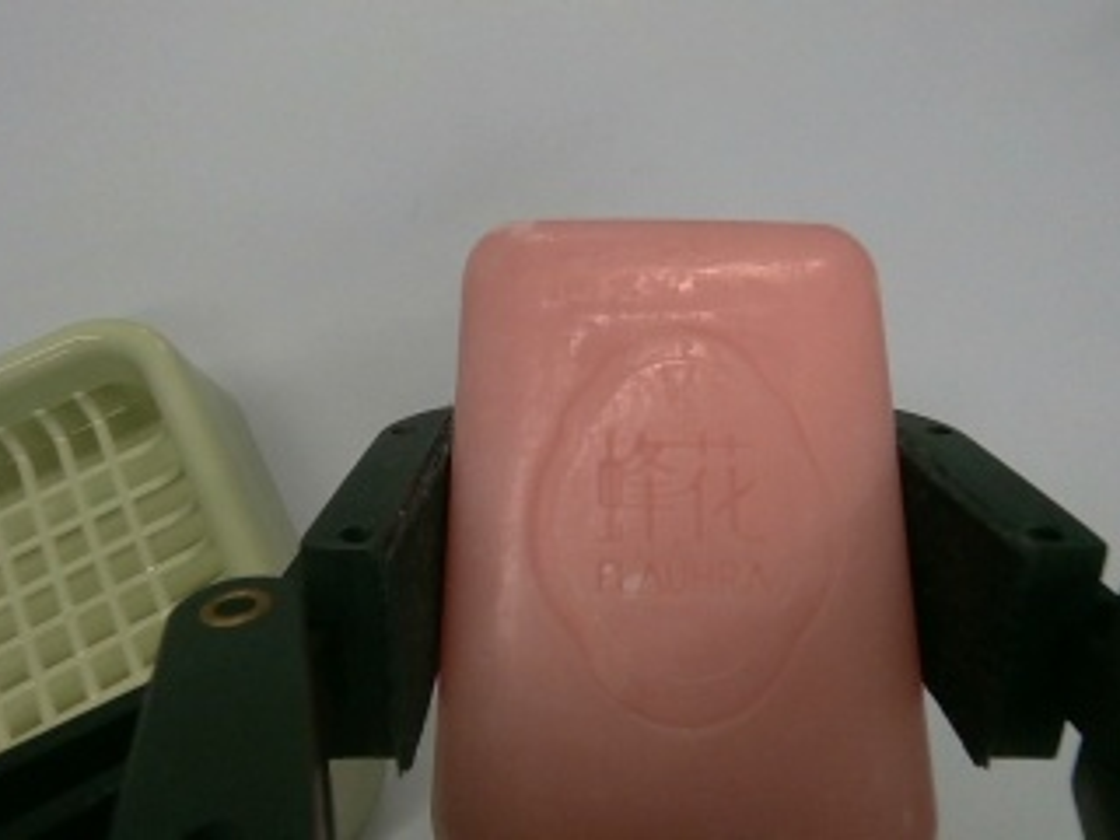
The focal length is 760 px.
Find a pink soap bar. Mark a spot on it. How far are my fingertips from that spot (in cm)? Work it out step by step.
Where the fingertips would meet: at (646, 470), depth ~ 11.4 cm
Pink soap bar: at (680, 677), depth ~ 7.0 cm
Forward = object depth - fingertip depth = 7.0 - 11.4 = -4.4 cm
Right of the fingertips ~ 0.0 cm
Down from the fingertips ~ 1.6 cm
Straight-line distance = sqrt(forward**2 + right**2 + down**2) = sqrt((-4.4)**2 + 0.0**2 + 1.6**2) = 4.7 cm
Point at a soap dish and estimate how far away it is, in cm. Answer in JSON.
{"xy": [57, 495], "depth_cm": 16.8}
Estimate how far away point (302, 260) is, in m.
0.212
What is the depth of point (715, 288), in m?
0.080
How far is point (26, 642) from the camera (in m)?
0.155
